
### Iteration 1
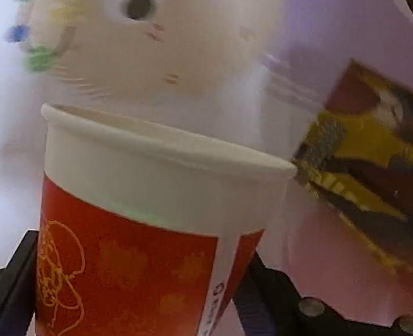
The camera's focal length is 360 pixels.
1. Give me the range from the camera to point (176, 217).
7.3 cm
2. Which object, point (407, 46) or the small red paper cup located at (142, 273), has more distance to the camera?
point (407, 46)
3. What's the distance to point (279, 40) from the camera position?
18.7 cm
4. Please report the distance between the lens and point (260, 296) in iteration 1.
9.0 cm
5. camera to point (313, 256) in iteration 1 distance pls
16.9 cm

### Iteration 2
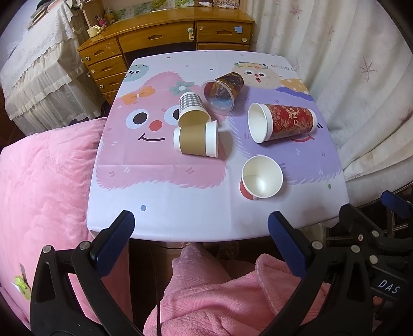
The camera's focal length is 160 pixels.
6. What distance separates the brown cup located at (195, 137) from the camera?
29.7 cm
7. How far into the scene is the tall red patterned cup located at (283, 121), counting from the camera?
29.1 cm
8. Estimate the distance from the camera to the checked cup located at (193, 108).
30.8 cm
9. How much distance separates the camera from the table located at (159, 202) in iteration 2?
30.8 cm
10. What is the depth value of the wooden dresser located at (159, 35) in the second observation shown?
71.4 cm
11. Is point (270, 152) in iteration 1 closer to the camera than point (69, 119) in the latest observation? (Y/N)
Y
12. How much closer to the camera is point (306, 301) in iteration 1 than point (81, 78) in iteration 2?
78.1 cm
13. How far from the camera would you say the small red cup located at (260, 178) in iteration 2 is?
31.6 cm
